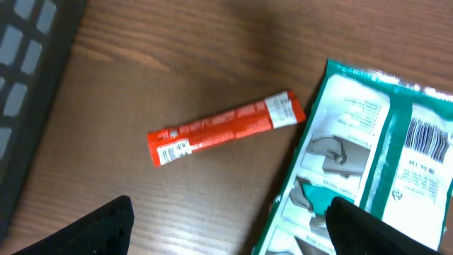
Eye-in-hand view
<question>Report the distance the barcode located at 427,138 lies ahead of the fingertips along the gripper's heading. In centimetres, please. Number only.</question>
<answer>11</answer>
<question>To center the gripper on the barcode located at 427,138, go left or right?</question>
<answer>right</answer>
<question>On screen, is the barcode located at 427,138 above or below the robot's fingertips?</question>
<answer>above</answer>
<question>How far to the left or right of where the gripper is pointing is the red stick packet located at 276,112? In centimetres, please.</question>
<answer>5 to the right</answer>
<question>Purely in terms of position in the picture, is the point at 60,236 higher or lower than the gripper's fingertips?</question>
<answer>lower</answer>
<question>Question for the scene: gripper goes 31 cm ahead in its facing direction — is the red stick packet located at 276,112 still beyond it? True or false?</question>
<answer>false</answer>
